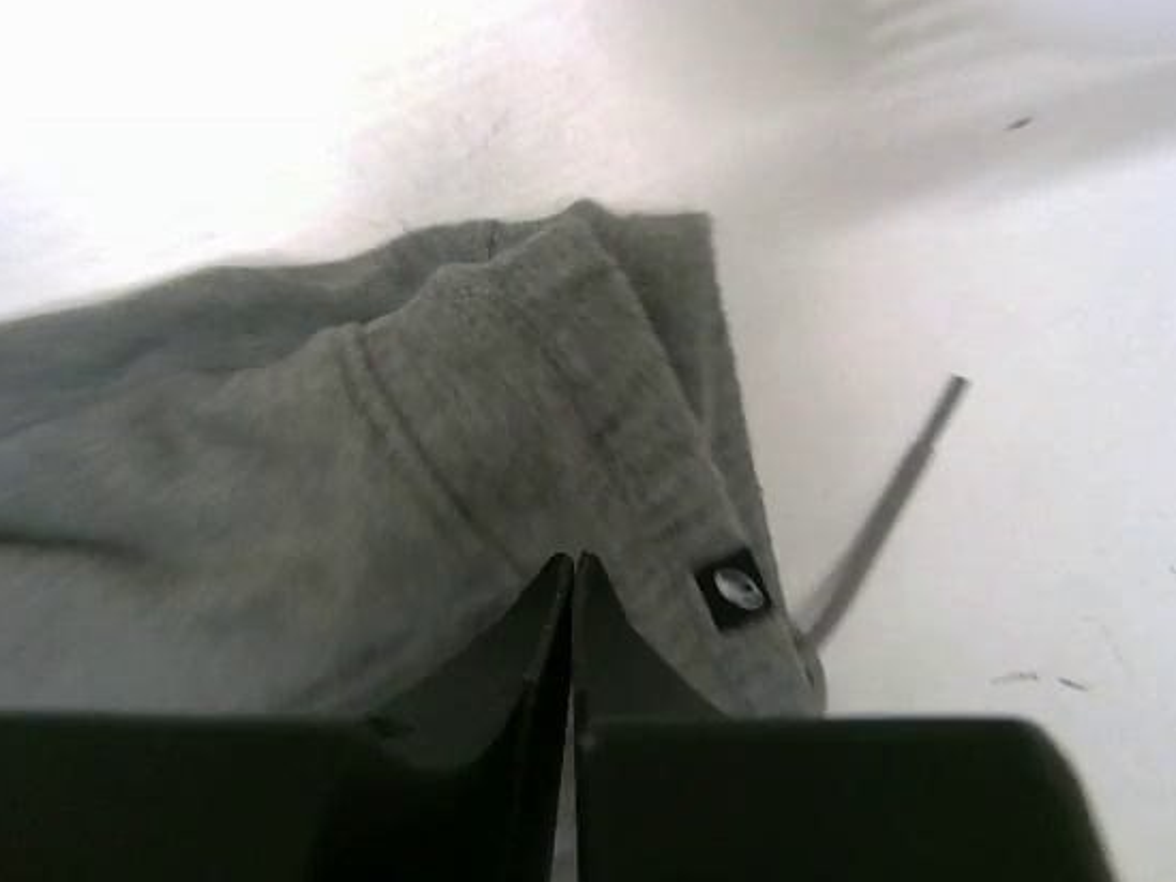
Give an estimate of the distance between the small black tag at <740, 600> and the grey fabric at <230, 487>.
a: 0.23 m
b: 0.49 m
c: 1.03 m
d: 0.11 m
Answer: d
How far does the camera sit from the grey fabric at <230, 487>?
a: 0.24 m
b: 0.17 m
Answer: b
